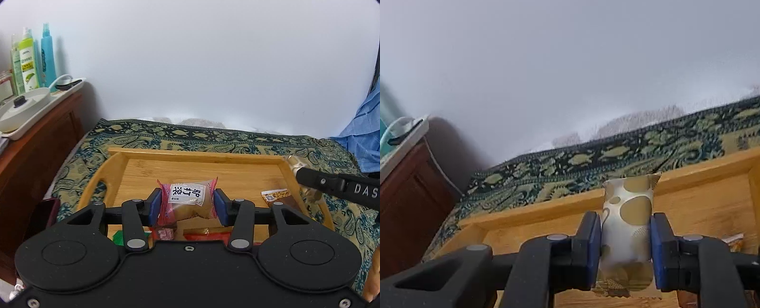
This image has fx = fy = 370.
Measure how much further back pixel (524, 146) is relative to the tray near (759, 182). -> 0.375 m
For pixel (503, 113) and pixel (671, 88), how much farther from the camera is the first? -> 0.112 m
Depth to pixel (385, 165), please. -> 0.533 m
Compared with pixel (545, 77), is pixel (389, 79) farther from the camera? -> Yes
